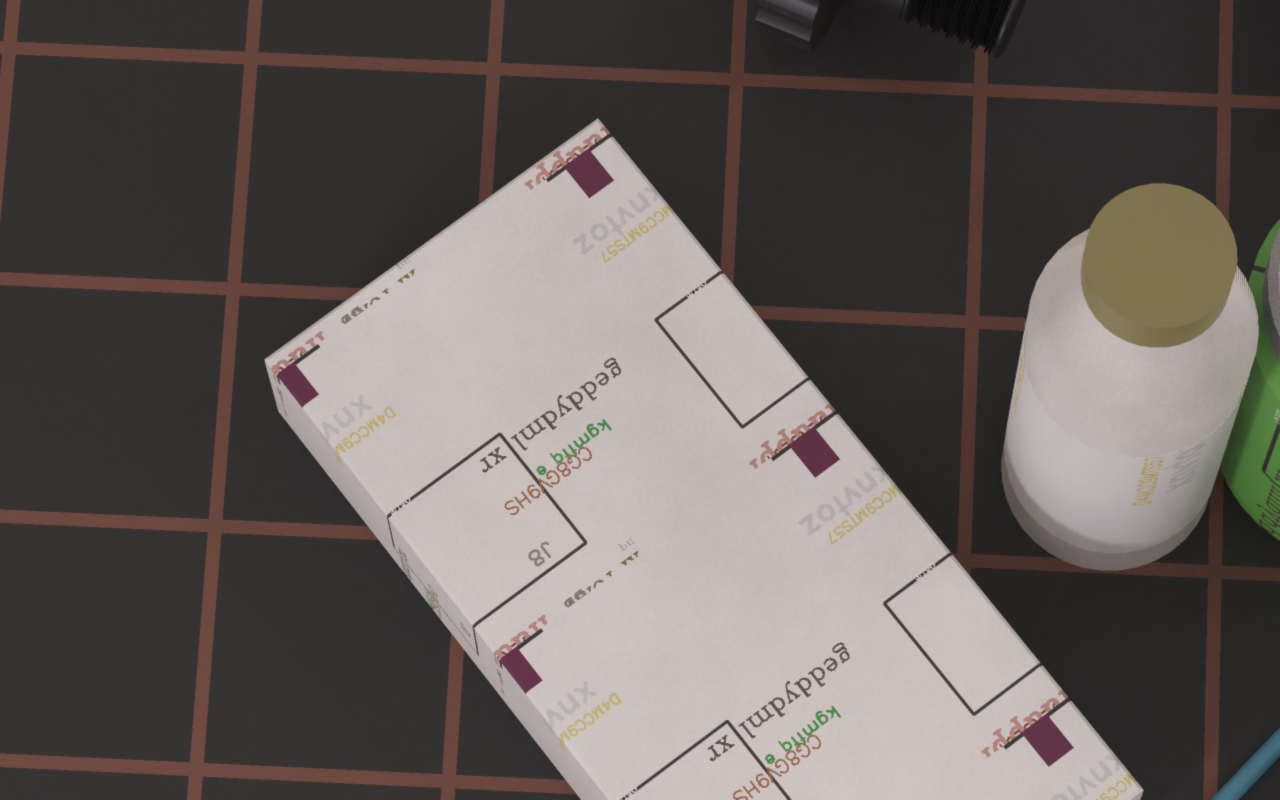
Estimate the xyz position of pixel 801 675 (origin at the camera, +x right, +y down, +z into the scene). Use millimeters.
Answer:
(34, 59, 1134)

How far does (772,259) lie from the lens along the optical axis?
1.204 meters

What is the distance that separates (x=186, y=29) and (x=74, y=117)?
0.033 metres

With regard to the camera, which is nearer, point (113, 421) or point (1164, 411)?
point (1164, 411)

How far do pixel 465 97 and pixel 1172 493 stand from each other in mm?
198

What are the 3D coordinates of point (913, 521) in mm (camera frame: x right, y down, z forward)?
(59, 26, 1144)

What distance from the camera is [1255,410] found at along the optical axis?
112.4cm

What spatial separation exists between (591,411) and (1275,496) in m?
0.150

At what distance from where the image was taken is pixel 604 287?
1.160m

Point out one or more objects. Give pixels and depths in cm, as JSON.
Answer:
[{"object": "bottle", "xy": [1129, 380], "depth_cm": 106.8}]

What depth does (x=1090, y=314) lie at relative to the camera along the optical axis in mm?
1062

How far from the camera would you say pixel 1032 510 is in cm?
116.6

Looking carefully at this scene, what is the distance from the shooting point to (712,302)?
1.159m

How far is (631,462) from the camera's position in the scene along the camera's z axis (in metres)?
1.149

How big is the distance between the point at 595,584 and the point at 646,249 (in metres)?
0.077

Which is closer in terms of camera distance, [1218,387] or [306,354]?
[1218,387]

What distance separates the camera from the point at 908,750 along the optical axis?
1.129 meters
